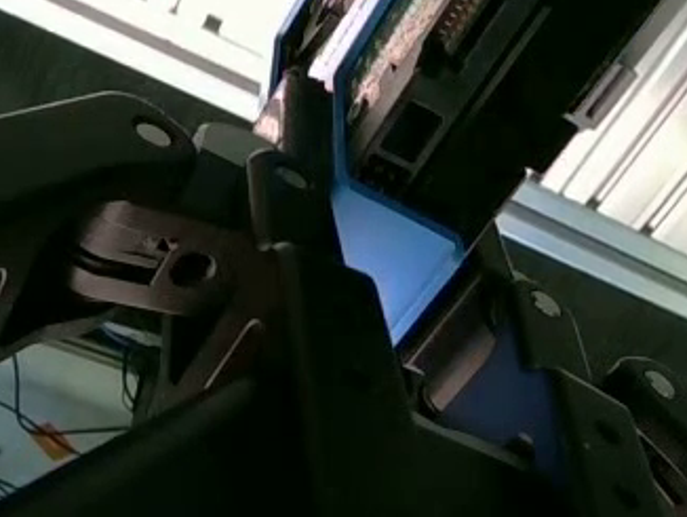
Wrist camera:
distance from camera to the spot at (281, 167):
12 cm
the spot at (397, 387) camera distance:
9 cm
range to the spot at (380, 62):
14 cm
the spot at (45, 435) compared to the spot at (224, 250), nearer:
the spot at (224, 250)
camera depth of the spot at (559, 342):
12 cm
